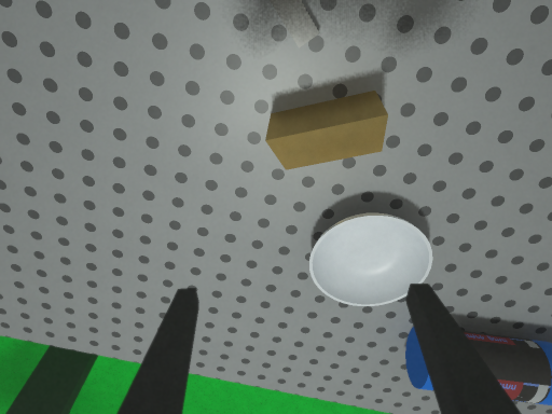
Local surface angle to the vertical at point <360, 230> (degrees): 88°
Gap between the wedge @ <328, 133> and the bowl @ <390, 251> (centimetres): 5.1 centimetres
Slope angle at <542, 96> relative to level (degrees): 0°
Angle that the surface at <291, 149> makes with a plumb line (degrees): 45°
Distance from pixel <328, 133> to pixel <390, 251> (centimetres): 16.7 centimetres
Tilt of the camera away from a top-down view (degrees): 34°
